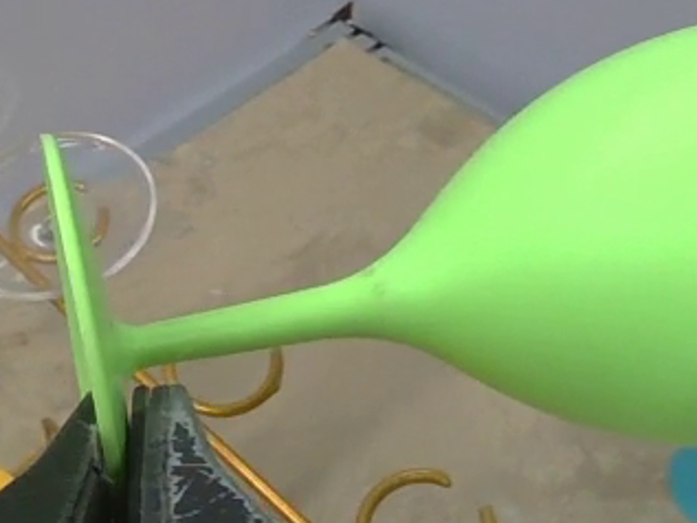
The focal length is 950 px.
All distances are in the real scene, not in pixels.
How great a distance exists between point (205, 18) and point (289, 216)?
190mm

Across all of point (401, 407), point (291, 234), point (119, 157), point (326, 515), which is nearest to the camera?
point (119, 157)

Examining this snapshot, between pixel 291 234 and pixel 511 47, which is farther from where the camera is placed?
pixel 511 47

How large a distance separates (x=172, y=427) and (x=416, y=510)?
1.643ft

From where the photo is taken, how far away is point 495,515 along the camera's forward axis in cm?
60.3

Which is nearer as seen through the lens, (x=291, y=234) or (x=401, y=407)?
(x=401, y=407)

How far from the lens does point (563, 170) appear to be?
168 mm

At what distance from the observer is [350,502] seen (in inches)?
23.78

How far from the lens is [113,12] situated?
71.0cm

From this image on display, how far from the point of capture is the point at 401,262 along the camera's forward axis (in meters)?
0.17

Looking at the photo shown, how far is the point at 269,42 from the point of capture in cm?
87.8

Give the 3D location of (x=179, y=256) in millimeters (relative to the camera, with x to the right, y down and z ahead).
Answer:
(-134, -4, 727)

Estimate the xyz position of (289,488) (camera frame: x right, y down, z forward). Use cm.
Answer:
(-4.0, 14.5, 60.7)

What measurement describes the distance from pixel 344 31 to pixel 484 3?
150 millimetres

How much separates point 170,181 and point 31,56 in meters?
0.16

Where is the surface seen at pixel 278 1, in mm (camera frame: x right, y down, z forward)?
(-67, -237, 859)

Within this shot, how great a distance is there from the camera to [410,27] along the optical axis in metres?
0.92

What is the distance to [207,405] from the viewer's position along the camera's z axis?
0.64m

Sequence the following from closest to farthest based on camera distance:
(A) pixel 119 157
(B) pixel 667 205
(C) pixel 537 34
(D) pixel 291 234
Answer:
(B) pixel 667 205 → (A) pixel 119 157 → (D) pixel 291 234 → (C) pixel 537 34

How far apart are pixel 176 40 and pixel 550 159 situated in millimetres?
660

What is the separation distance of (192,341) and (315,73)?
0.74 m

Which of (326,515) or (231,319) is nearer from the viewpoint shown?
(231,319)

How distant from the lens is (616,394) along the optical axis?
16.6cm
